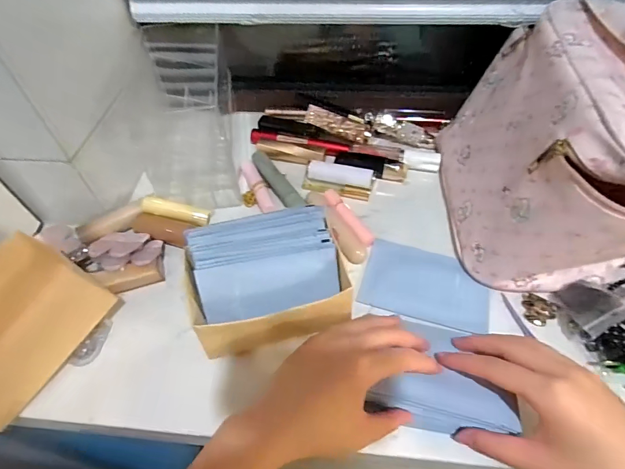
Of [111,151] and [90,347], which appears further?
[111,151]

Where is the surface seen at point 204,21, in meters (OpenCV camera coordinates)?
(-0.138, -0.272, 0.496)

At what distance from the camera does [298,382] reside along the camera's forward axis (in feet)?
0.831

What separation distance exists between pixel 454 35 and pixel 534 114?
0.291 metres

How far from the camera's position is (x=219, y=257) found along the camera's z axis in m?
0.327

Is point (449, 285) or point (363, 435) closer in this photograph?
point (363, 435)

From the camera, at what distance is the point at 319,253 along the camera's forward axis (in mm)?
331

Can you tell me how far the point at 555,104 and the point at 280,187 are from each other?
0.271 metres

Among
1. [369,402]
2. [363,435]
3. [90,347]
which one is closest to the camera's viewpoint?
[363,435]

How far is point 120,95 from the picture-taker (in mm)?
419

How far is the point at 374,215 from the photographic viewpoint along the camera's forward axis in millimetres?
440

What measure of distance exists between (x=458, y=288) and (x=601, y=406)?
0.146 metres

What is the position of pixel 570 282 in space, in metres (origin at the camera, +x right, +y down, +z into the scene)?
(0.236, 0.044, 0.356)

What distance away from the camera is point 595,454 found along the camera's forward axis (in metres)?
0.231

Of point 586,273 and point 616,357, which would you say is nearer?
point 616,357

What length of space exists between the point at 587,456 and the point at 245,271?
0.855 ft

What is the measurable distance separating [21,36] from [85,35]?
0.073 meters

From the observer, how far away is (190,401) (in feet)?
1.205

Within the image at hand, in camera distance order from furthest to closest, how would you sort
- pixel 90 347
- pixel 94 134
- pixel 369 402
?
1. pixel 94 134
2. pixel 90 347
3. pixel 369 402

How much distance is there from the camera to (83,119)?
37.7cm

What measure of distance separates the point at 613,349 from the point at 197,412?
364 mm

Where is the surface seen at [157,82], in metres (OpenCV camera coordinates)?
(-0.199, -0.195, 0.499)

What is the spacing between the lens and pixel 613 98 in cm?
27.0
